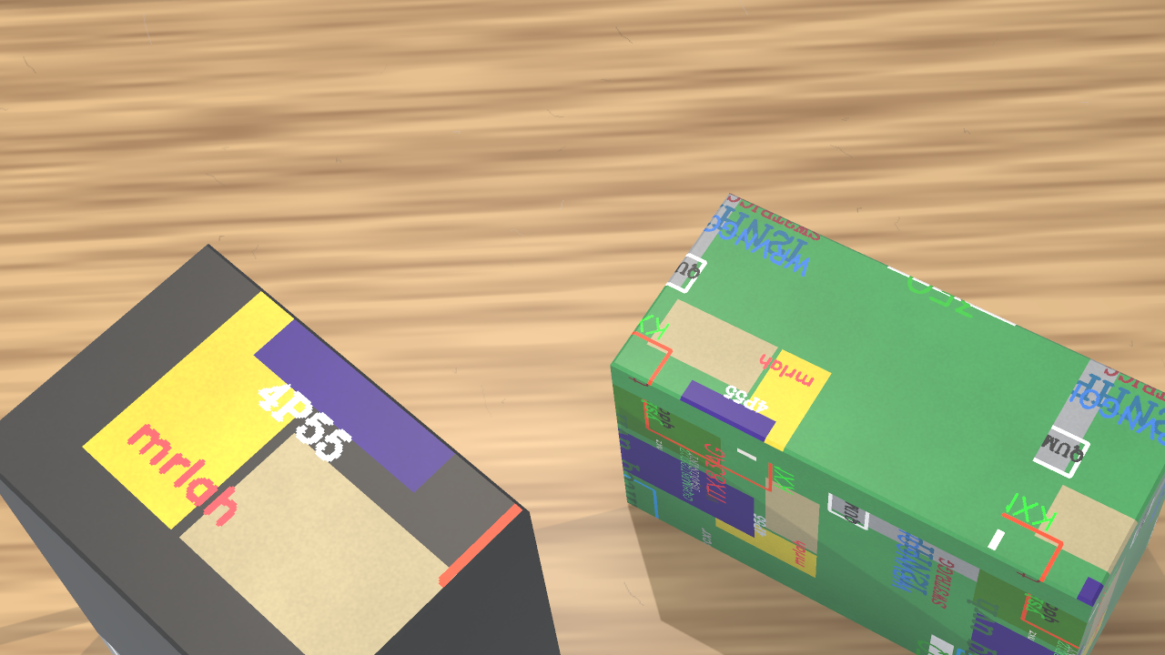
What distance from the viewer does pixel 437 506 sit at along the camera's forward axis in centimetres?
37.6

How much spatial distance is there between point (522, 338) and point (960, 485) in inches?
6.25

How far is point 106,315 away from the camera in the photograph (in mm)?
597

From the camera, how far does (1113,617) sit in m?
0.526

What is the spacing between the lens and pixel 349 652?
362 mm

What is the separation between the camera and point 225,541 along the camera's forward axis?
37.5 centimetres

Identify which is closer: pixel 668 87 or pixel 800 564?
pixel 800 564

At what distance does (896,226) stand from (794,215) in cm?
3.0

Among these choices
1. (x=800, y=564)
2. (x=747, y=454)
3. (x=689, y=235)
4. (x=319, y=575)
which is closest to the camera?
(x=319, y=575)

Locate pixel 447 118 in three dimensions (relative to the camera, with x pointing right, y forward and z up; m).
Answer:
(-0.041, 0.625, 0.063)

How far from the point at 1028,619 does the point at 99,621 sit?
0.683ft

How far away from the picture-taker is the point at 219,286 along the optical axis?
1.327ft

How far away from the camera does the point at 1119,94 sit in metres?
0.611

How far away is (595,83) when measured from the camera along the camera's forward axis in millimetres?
628

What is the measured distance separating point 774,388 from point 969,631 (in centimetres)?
7.7

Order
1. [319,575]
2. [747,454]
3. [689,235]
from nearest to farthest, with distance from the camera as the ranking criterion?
[319,575] → [747,454] → [689,235]

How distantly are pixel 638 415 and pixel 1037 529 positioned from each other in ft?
0.332

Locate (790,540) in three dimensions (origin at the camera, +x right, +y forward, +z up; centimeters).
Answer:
(5.2, 51.2, -5.3)

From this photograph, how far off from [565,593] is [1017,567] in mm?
133

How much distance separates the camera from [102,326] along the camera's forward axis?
0.595 meters

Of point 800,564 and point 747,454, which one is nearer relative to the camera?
point 747,454

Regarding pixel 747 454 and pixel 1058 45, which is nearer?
pixel 747 454

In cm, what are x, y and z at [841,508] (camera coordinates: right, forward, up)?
(6.0, 48.1, -4.2)
